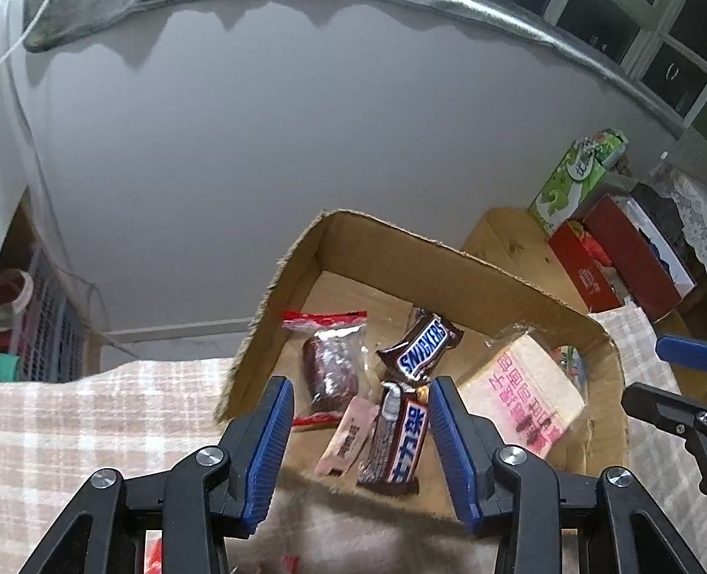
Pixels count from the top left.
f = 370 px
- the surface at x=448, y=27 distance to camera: 444 millimeters.
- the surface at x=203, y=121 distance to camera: 479 millimeters.
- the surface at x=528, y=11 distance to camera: 1069 millimeters.
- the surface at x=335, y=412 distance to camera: 202 millimeters.
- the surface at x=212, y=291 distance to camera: 815 millimeters.
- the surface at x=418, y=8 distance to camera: 411 millimeters.
